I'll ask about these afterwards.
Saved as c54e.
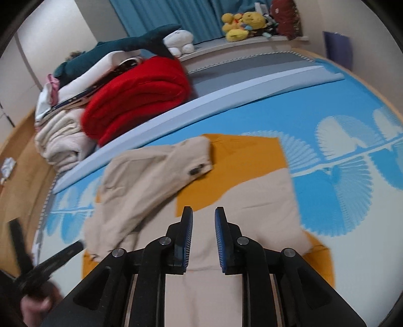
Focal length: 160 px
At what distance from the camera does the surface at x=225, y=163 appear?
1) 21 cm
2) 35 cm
2

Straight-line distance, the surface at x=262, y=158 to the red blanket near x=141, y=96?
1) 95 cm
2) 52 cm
2

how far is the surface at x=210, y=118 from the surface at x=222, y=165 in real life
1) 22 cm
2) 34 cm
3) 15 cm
1

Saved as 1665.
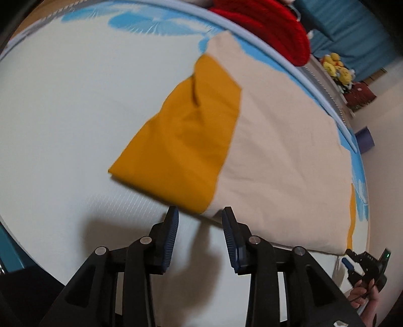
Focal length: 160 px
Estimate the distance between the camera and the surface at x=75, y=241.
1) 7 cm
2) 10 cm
2

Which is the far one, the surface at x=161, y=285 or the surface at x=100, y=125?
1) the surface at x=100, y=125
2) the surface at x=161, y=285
1

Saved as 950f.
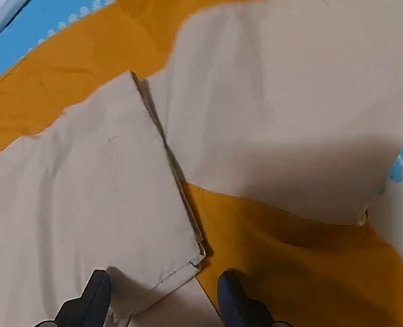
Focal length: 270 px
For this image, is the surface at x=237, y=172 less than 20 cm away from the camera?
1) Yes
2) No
1

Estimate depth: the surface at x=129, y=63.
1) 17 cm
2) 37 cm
1

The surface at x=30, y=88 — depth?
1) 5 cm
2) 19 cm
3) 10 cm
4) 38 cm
2

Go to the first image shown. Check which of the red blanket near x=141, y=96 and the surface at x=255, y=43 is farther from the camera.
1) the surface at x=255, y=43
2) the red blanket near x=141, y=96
1

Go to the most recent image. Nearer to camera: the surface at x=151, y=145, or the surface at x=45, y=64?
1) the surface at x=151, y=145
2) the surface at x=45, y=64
1

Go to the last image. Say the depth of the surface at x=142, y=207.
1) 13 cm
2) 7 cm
1

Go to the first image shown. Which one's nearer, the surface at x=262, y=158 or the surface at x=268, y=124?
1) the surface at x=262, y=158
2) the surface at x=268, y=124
1

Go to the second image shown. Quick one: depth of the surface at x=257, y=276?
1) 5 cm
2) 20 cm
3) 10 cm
1

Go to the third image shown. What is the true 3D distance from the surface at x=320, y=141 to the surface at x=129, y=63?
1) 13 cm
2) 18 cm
1

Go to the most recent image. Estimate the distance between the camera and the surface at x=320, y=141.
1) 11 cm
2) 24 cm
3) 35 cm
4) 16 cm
1

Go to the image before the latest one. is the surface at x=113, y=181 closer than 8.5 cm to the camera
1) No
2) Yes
1

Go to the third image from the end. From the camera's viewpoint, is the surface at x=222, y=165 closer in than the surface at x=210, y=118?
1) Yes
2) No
1

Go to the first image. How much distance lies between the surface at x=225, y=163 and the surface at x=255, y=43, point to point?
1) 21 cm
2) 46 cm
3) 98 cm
3

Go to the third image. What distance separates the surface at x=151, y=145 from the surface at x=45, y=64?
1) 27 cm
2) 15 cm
2

